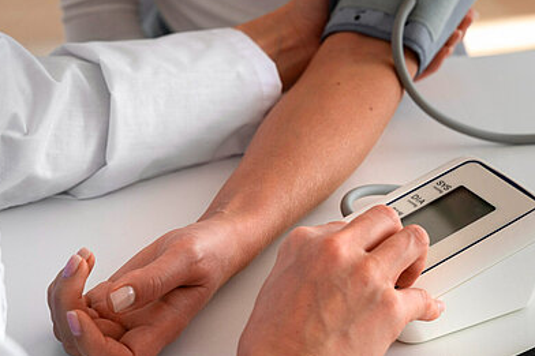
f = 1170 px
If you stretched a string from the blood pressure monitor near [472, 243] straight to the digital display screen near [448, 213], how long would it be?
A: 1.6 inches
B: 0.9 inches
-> A: 1.6 inches
